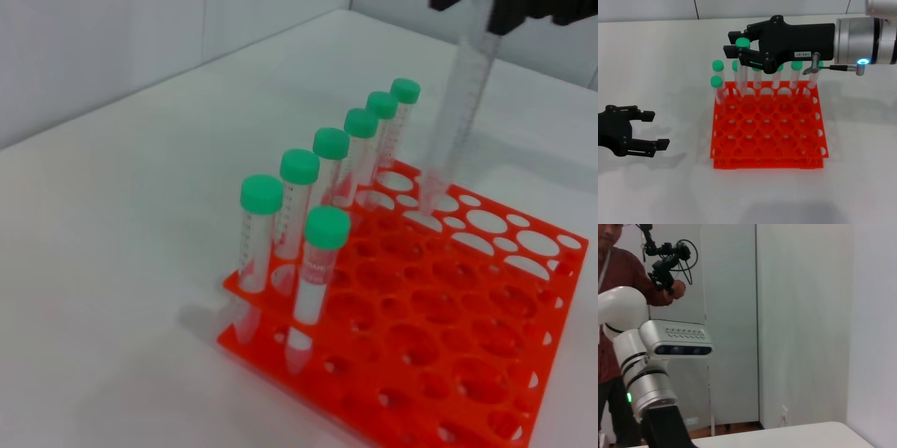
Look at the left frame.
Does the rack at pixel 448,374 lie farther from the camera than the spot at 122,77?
no
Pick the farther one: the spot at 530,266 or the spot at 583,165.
spot at 583,165
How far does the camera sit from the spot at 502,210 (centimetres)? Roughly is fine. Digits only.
42
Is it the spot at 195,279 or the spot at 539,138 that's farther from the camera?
spot at 539,138
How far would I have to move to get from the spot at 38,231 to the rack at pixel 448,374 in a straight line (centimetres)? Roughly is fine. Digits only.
29
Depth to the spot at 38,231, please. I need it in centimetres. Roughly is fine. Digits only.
40
